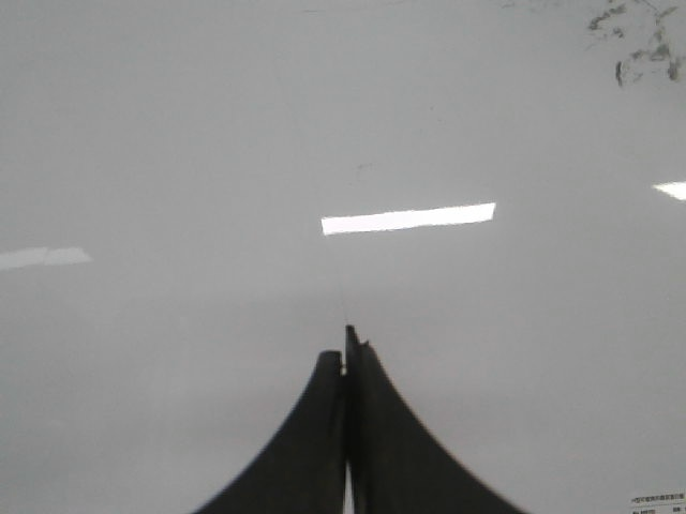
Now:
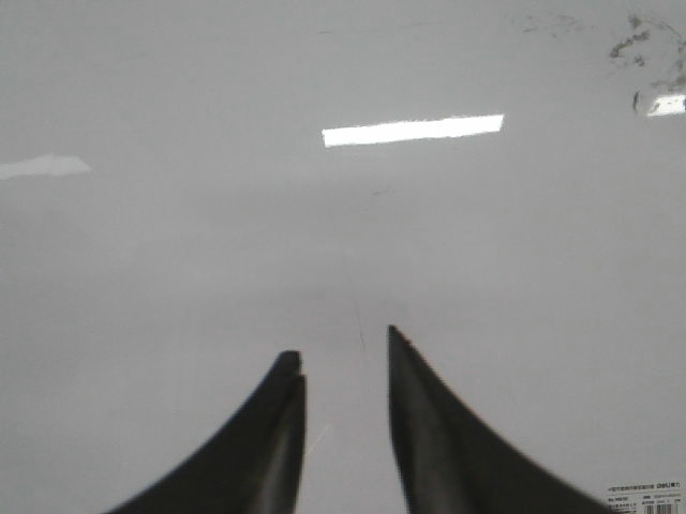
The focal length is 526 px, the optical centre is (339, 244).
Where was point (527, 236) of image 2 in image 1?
[520, 208]
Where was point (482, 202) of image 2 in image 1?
[471, 174]
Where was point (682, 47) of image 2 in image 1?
[659, 19]
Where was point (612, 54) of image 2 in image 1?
[591, 26]
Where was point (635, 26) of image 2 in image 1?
[610, 1]
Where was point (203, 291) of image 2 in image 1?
[177, 273]
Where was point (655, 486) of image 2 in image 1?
[685, 495]
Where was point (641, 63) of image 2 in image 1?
[620, 35]
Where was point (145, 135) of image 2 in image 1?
[126, 110]
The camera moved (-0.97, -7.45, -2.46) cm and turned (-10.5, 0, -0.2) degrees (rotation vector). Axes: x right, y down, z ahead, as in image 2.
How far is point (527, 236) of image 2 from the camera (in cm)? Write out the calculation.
Match in image 1: (520, 208)
Lens distortion: small
With the camera's turn undone = (520, 208) rotated by (10.5, 0, 0.2) degrees = (526, 109)
Disparity in y = 109 − 236 = -127 px
Pixels from centre = 109 − 244 = -135 px
Depth = (focal length × move down − pixels from centre × move ahead) / disparity = (526 × (-7.45) − (-135) × (-2.46)) / (-127) = (-3918.7 − 332.1) / (-127) = -4250.8 / (-127) = 33.5 cm
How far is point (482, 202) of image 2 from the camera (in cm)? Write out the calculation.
Match in image 1: (471, 174)
Lens distortion: small
With the camera's turn undone = (471, 174) rotated by (10.5, 0, 0.2) degrees = (477, 73)
Disparity in y = 73 − 202 = -129 px
Pixels from centre = 73 − 244 = -171 px
Depth = (focal length × move down − pixels from centre × move ahead) / disparity = (526 × (-7.45) − (-171) × (-2.46)) / (-129) = (-3918.7 − 420.66) / (-129) = -4339.36 / (-129) = 33.6 cm
